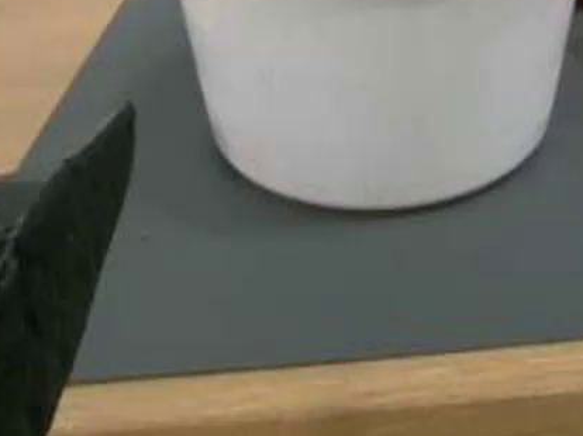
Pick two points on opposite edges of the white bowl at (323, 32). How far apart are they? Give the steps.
Physical size ≈ 17.8 cm
Endpoints: (190, 37), (570, 24)
Size in pixels = √((570 - 190)² + (37 - 24)²) = 380 px
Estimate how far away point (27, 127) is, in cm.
42.4
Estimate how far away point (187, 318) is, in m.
0.29
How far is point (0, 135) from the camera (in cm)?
41.6
